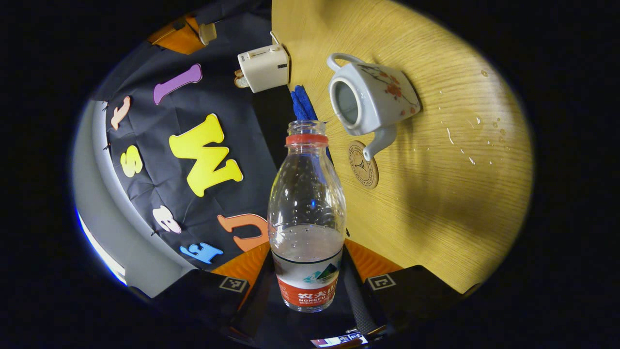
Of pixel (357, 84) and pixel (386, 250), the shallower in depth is pixel (357, 84).
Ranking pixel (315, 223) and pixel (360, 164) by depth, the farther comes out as pixel (360, 164).
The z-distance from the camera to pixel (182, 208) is 0.563 meters.
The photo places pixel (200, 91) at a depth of 0.423 meters.
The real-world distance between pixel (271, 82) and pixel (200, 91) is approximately 0.324 meters.
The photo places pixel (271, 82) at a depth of 0.408 meters.
